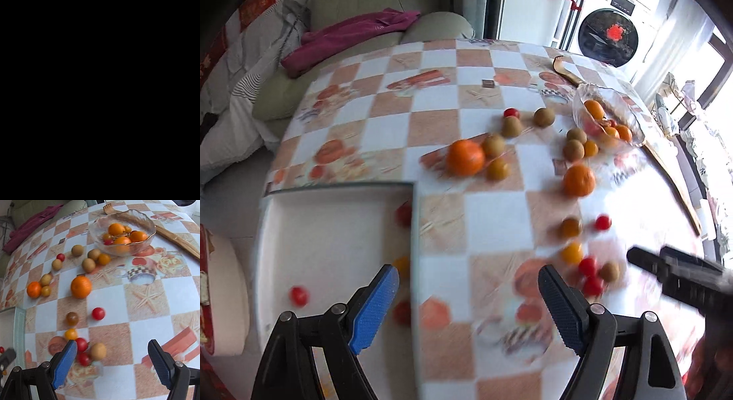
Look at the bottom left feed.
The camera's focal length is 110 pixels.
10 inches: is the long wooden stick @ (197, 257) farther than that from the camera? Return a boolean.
False
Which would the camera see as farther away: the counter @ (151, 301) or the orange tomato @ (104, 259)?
The orange tomato is deeper.
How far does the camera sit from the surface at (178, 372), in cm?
That's 5.0 centimeters.
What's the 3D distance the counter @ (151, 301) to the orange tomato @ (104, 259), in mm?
Approximately 110 millimeters.
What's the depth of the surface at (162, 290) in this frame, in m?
Depth: 0.160 meters.
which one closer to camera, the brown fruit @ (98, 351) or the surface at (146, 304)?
The brown fruit @ (98, 351) is in front.
